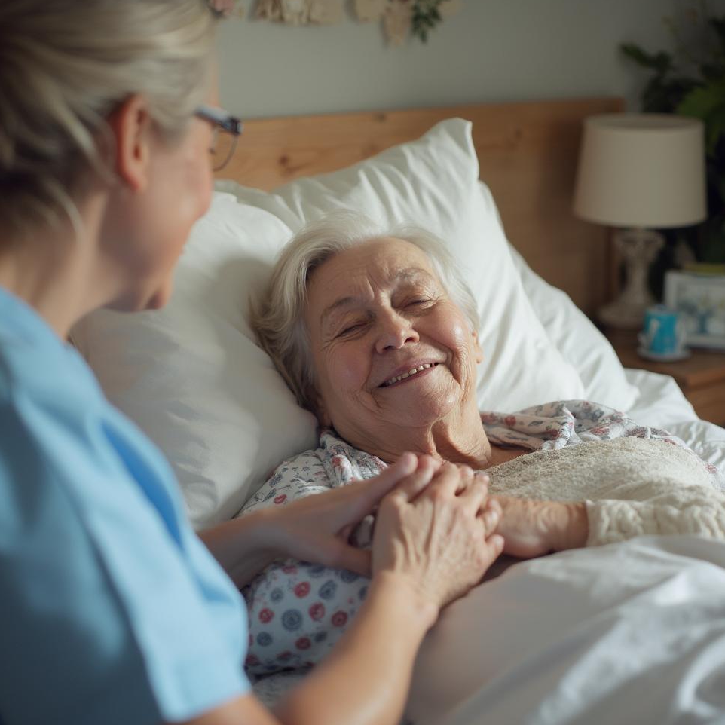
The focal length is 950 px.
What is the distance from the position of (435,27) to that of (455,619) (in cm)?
208

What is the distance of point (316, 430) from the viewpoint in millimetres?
1660

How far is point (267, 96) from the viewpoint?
8.18 feet

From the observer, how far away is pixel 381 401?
1526 mm

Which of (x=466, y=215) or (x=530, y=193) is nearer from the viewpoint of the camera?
(x=466, y=215)

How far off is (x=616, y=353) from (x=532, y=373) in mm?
969

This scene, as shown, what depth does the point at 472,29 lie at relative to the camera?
2833mm

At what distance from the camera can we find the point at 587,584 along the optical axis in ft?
3.50

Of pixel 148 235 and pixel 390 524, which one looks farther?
pixel 390 524

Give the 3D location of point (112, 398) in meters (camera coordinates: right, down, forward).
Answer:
(-0.41, 0.06, 1.56)

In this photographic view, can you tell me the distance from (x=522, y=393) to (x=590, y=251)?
4.46 ft

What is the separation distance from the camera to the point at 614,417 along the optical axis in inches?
66.2

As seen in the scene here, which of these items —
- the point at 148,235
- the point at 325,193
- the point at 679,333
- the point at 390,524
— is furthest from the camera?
the point at 679,333

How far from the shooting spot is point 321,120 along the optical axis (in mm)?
2532

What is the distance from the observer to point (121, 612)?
0.67 m

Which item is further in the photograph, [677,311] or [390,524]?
[677,311]

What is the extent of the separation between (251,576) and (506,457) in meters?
0.58

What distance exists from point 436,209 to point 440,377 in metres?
0.67

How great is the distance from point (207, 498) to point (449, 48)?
5.95 feet

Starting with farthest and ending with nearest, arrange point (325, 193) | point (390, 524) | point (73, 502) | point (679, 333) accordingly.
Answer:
point (679, 333) → point (325, 193) → point (390, 524) → point (73, 502)

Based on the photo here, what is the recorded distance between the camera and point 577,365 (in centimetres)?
228

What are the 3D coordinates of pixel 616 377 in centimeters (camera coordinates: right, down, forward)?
(61, 4, 227)

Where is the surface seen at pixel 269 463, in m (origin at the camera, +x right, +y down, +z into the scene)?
(-0.15, 0.16, 1.55)
